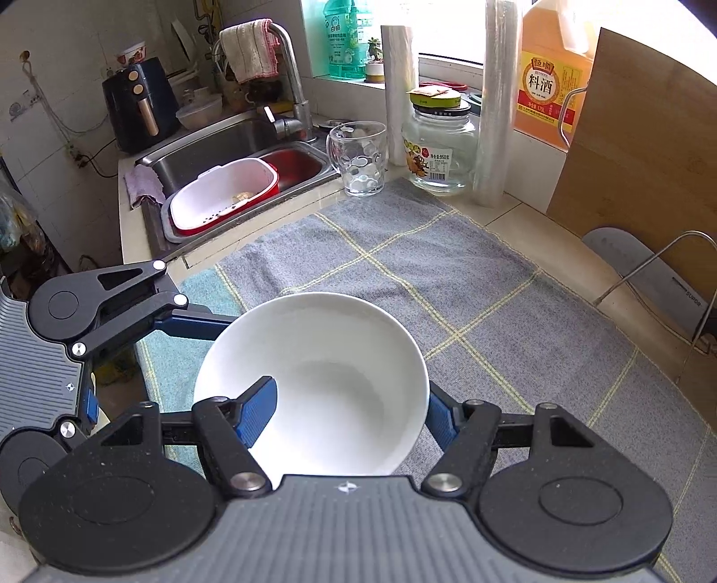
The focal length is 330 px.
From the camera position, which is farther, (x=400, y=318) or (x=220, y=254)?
(x=220, y=254)

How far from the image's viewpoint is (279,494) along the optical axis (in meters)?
0.053

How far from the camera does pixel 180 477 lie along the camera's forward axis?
2.13 inches

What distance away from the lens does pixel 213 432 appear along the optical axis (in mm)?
73

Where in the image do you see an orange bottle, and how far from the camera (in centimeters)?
(551, 76), 28.3 centimeters

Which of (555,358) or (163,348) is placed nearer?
(555,358)

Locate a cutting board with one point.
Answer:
(637, 170)

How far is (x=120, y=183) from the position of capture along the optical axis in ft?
2.297

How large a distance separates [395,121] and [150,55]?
1370 millimetres

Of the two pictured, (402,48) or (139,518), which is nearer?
(139,518)

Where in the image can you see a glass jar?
[442,150]

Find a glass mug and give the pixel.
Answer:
[359,156]

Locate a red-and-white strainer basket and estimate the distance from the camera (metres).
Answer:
(224, 197), 0.616 metres

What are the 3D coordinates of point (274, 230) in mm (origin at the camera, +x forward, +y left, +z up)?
(429, 95, 102)

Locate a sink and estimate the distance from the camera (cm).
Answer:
(233, 143), 89.2 cm

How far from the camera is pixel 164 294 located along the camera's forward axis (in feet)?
0.512

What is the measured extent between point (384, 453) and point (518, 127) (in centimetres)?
45.9

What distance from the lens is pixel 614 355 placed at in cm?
25.9

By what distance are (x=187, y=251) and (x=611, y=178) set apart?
0.545 m

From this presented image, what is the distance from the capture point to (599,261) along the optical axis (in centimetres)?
34.4

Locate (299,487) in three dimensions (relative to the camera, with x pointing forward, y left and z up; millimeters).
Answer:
(56, 9, -34)

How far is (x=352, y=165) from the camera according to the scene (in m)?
0.436

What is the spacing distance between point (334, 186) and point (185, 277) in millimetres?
263
